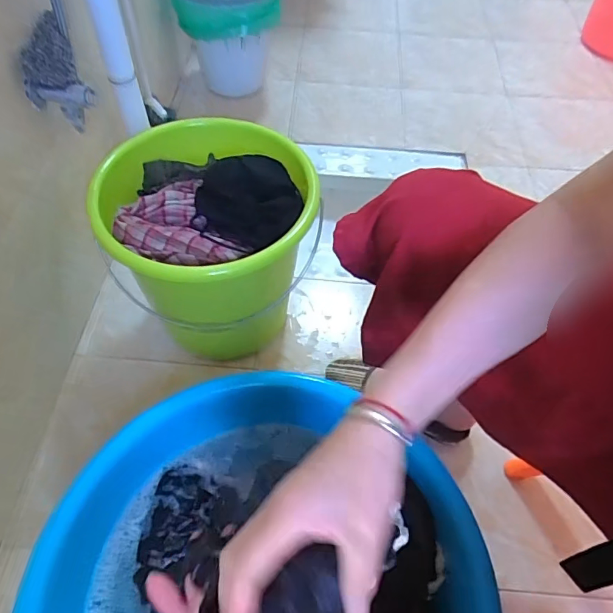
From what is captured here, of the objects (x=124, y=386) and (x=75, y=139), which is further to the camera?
(x=124, y=386)

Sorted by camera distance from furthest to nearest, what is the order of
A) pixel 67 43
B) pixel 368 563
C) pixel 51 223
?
pixel 51 223, pixel 67 43, pixel 368 563

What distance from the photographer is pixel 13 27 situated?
2.015 ft

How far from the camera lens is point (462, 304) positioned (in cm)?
32.5

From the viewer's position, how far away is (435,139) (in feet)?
3.89

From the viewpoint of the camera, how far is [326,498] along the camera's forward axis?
0.931 feet

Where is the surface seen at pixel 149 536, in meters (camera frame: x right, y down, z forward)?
(-0.197, 0.289, 0.594)

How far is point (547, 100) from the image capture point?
1.29 meters

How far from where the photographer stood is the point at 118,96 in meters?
0.82

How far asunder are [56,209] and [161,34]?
618 mm

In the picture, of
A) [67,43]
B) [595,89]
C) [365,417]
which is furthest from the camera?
[595,89]

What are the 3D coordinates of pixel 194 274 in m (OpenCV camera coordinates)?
(-0.137, -0.039, 0.568)

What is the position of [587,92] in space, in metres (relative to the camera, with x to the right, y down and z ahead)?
(0.804, -0.612, 1.324)

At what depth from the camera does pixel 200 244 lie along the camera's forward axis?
1.946 feet

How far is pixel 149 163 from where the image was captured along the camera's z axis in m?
0.71

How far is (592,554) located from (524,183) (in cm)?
90.1

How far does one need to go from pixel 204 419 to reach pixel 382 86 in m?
1.07

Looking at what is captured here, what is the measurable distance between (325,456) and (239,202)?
16.59 inches

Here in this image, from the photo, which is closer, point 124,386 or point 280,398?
point 280,398

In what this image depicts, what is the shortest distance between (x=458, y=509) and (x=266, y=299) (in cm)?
38.7

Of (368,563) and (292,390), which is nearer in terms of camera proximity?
(368,563)

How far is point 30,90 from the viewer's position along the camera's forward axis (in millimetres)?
623

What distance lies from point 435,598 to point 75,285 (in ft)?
2.27
